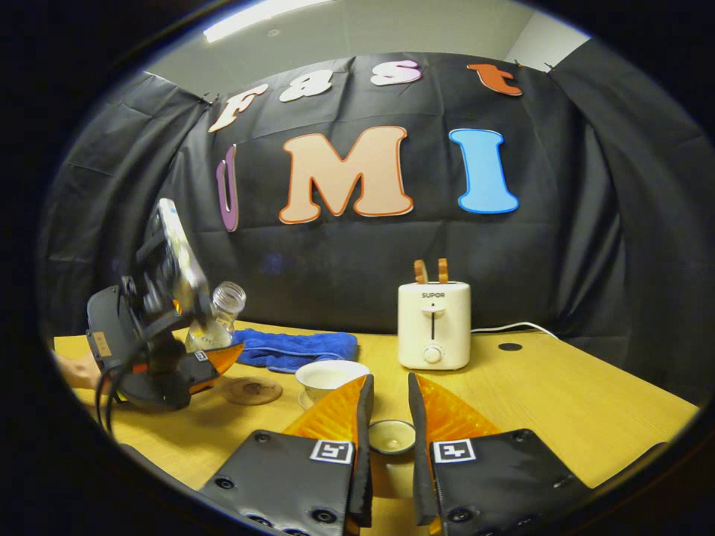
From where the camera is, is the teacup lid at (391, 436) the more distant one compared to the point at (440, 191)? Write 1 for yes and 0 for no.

0

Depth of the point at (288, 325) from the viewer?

It's about 77.5 centimetres away.

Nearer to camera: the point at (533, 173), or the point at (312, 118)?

Should be the point at (533, 173).

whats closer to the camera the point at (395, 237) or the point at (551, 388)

Going with the point at (551, 388).

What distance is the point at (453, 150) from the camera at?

Around 57.6 centimetres.

